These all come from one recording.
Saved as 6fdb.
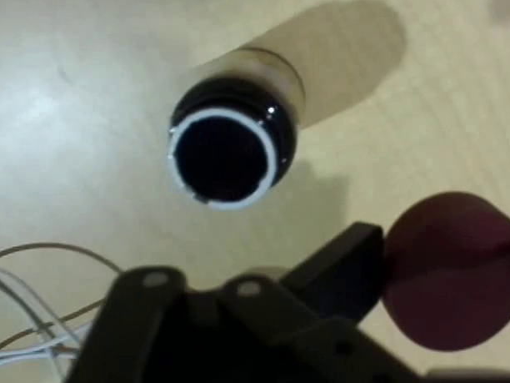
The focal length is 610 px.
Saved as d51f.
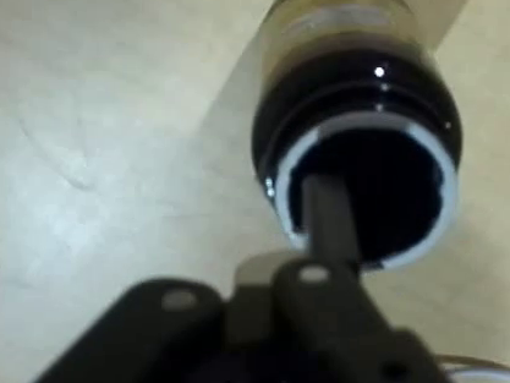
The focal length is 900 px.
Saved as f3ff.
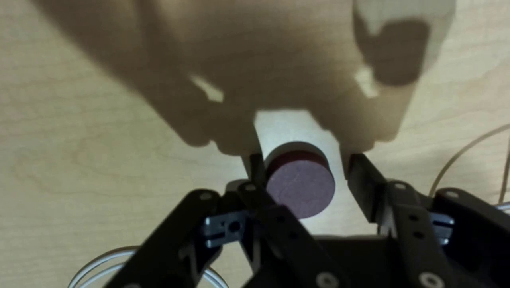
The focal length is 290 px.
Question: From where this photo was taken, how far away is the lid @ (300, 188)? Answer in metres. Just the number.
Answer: 0.151

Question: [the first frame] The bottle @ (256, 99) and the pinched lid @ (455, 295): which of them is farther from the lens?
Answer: bottle

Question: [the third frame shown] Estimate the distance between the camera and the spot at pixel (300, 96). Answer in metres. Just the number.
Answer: 0.156

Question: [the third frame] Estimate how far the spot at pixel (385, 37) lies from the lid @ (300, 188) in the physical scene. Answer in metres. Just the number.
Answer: 0.087

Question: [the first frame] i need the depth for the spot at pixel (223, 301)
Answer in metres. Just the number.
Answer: 0.117

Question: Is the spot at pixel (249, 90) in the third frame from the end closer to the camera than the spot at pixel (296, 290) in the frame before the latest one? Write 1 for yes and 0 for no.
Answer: 0

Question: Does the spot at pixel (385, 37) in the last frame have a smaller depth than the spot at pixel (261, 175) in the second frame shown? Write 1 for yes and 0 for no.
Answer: 1

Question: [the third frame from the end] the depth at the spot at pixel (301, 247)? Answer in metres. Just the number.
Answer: 0.313

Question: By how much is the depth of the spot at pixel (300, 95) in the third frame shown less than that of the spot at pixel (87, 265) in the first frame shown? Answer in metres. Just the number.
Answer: 0.182

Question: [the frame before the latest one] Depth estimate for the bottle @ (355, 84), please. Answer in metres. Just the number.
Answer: 0.177

